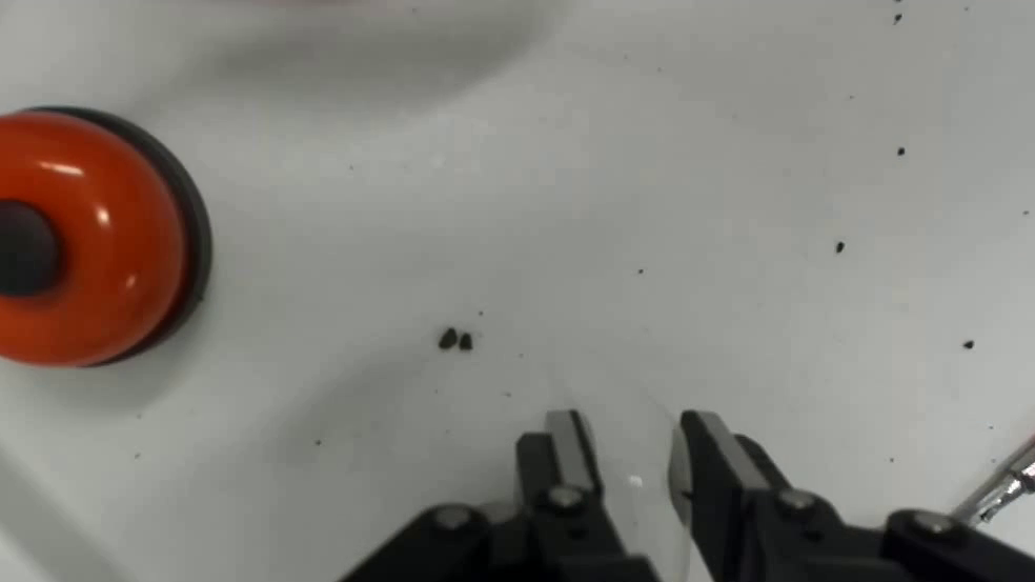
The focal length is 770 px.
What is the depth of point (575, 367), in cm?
24.9
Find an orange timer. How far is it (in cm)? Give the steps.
Pixel: (52, 237)
Edge pixels: (59, 107), (59, 365)
Span in the image = 365 - 107 = 258 px
True span: about 6.5 cm
Depth = focal length * true span / span in the image = 770 * 6.5 / 258 = 19.4 cm
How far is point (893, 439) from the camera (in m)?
0.265
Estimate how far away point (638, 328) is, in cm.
24.8
